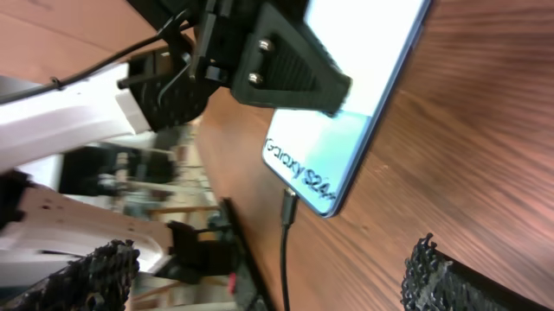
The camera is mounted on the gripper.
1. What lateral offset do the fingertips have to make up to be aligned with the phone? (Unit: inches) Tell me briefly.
About 1.6 inches right.
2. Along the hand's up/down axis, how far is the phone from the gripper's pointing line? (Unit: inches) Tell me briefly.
That's 2.7 inches up, gripper frame.
